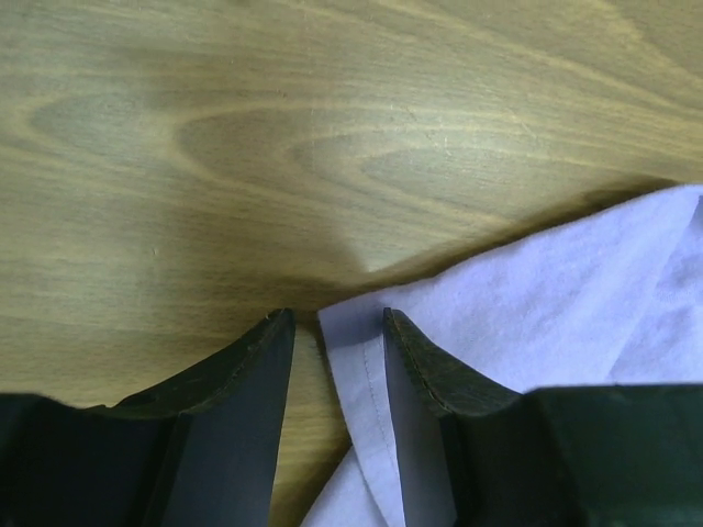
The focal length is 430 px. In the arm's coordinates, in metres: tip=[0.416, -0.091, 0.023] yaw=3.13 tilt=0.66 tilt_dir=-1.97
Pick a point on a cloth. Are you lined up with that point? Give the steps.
Cloth: pixel (591, 301)
Going straight down, the gripper lands at: (336, 314)
Gap right in the image ≈ 0.105 m
Gap up in the image ≈ -0.005 m (measured parallel to the ground, though from here the point appears above the landing spot)
Image right, in the arm's axes = (cos(yaw), sin(yaw)) = (cos(3.13), sin(3.13)) = (-1.000, 0.012)
Image up, in the arm's axes = (-sin(yaw), cos(yaw)) = (-0.012, -1.000)
Move = gap right · image right + gap up · image up = 0.105 · (-1.000, 0.012) + (-0.005) · (-0.012, -1.000) = (-0.105, 0.006) m
Target = tip + move = (0.416, -0.091) + (-0.105, 0.006) = (0.311, -0.085) m
Length of the move = √((-0.105)² + 0.006²) = 0.105 m
Lined up (within 0.02 m)? 0.105 ≥ 0.02, so no
